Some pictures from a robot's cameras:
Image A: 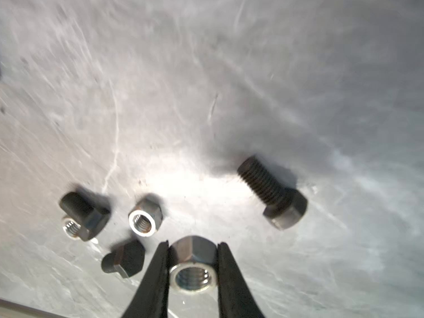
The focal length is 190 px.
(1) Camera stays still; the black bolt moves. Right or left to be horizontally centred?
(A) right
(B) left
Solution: (B)
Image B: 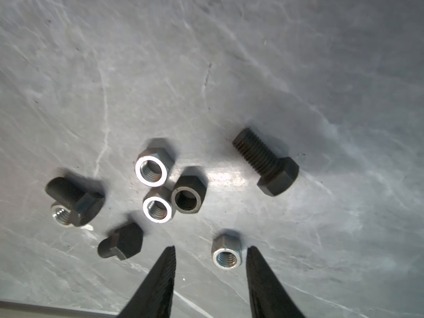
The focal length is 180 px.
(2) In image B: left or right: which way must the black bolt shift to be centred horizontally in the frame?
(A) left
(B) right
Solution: (A)
